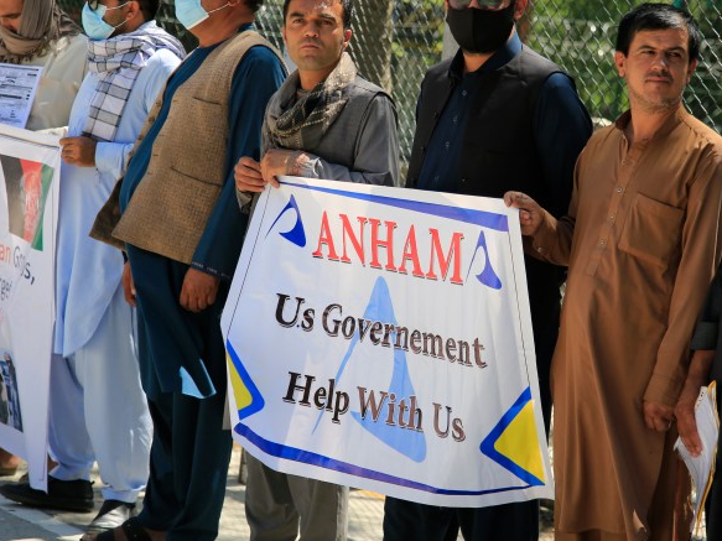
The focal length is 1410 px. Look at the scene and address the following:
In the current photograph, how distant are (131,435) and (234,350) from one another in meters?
1.11

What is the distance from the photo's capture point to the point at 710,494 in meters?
3.99

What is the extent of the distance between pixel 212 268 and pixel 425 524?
118cm

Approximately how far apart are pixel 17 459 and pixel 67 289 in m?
1.09

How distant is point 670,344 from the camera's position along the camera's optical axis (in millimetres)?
3929

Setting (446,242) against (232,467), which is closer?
(446,242)

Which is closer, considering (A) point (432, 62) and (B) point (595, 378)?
(B) point (595, 378)

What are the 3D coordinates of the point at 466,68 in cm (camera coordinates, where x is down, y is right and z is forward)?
(-64, 33, 442)

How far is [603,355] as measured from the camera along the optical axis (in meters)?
4.00

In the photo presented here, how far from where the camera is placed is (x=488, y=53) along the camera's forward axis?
14.2 ft

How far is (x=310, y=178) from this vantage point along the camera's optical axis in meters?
4.54

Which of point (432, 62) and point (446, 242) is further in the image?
point (432, 62)

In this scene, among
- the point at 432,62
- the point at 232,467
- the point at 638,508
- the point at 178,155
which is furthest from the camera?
the point at 432,62

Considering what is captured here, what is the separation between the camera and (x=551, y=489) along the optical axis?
4012 millimetres

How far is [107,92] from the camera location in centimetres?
550

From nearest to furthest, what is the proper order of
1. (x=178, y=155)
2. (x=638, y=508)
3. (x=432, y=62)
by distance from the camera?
1. (x=638, y=508)
2. (x=178, y=155)
3. (x=432, y=62)

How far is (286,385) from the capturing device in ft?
14.9

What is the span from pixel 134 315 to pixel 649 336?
7.93 feet

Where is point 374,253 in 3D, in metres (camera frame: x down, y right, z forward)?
(-0.05, 0.04, 4.38)

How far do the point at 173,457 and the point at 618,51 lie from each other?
223 cm

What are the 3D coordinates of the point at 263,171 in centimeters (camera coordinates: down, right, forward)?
(-33, -32, 465)

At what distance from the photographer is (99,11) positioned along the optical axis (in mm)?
5596

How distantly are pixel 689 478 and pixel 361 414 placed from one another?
101cm
